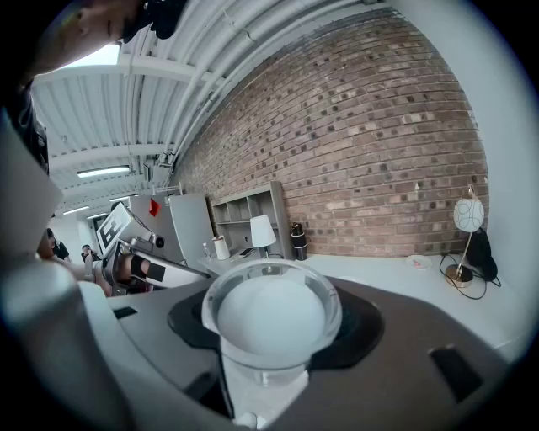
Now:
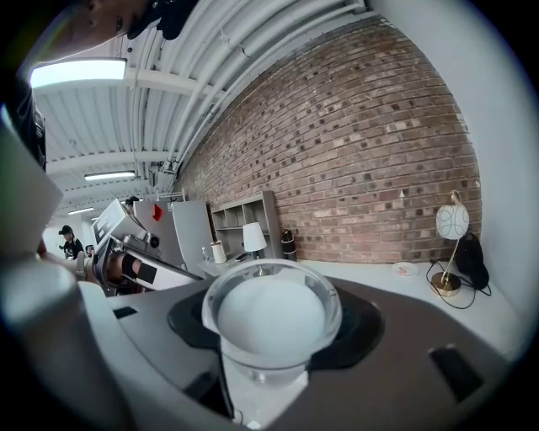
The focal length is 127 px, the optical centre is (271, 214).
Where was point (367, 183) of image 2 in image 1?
[383, 174]
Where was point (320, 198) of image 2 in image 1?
[333, 189]
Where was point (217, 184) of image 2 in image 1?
[217, 176]
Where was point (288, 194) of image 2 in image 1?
[298, 185]
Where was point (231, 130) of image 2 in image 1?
[232, 118]
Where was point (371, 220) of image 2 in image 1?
[386, 213]
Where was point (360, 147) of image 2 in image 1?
[376, 137]
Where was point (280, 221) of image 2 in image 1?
[288, 214]
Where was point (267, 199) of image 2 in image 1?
[275, 190]
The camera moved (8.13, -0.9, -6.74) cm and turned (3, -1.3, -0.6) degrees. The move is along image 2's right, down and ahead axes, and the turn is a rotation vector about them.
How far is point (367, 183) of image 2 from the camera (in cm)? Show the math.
Match in image 1: (383, 174)
Lens distortion: too large to triangulate
Depth by eye ~ 60.3 cm
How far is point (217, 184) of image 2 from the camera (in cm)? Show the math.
Match in image 1: (217, 176)
Lens distortion: small
Without the rotation = (217, 176) rotated by (-3, 1.3, 0.6) degrees = (221, 183)
Disparity in x = 221 - 217 = 4 px, too small to triangulate
Depth by eye ~ 162.1 cm
